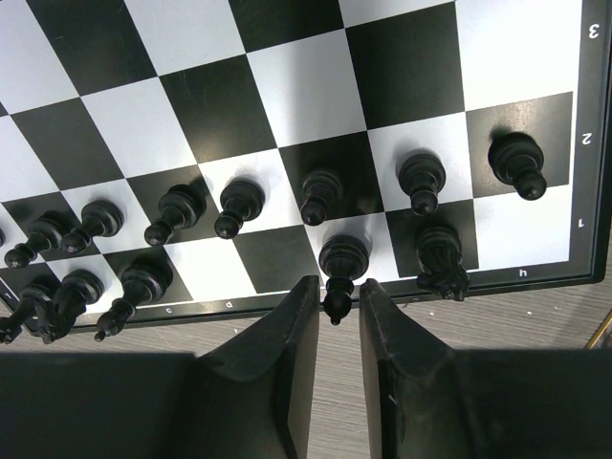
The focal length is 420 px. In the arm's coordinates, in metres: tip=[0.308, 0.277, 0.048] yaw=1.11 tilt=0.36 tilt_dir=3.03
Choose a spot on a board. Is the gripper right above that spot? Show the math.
Board: pixel (120, 99)
Where the gripper would land: (336, 284)
Offset right in the image ≈ -0.077 m
Offset up in the image ≈ 0.060 m
Image right, in the arm's axes = (cos(yaw), sin(yaw)) = (cos(1.11), sin(1.11)) = (0.445, 0.896)
Image up, in the arm's axes = (-sin(yaw), cos(yaw)) = (-0.896, 0.445)
Move = offset right · image right + offset up · image up = -0.077 · (0.445, 0.896) + 0.060 · (-0.896, 0.445) = (-0.088, -0.042) m
Target = tip + move = (0.308, 0.277) + (-0.088, -0.042) = (0.220, 0.235) m
Length of the move = √((-0.088)² + (-0.042)²) = 0.098 m
Lined up (within 0.02 m)? 0.098 ≥ 0.02, so no
